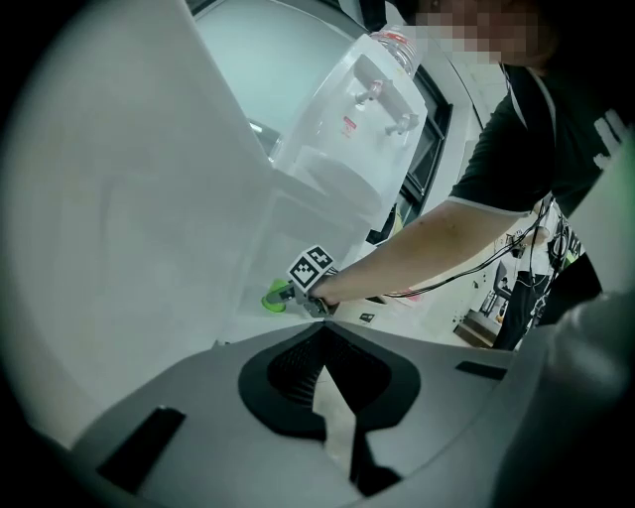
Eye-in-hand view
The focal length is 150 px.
Prompt: Between the spot at (439, 163) and the spot at (432, 190), how far is it?
a: 35.1 cm
b: 19.2 cm
c: 10.5 cm
Response: a

Prompt: How far from the camera would you say the spot at (405, 317) is?
a: 76.5 cm
b: 109.4 cm
Response: a

Prompt: i need the depth for the spot at (384, 355)
a: 0.8 cm
b: 1.5 cm
c: 6.3 cm
d: 3.1 cm
Response: c

Prompt: How far does the camera sit from the spot at (432, 190)?
a: 122.1 cm
b: 56.6 cm
Response: a

Prompt: How far apart are the spot at (391, 358) and the spot at (428, 173) in real space, point to point?
a: 100.0 cm
b: 187.1 cm
Response: b

Prompt: How far into the scene is the spot at (391, 358), counting from the camera?
a: 6.0 cm
b: 3.1 cm
c: 1.6 cm
Response: a

Prompt: I want to know how far the spot at (428, 173) is from the camera.
a: 126.6 cm
b: 216.5 cm
Response: a

Prompt: Does the spot at (437, 293) appear deeper in the image than the spot at (439, 163)?
a: No
b: Yes
Response: a

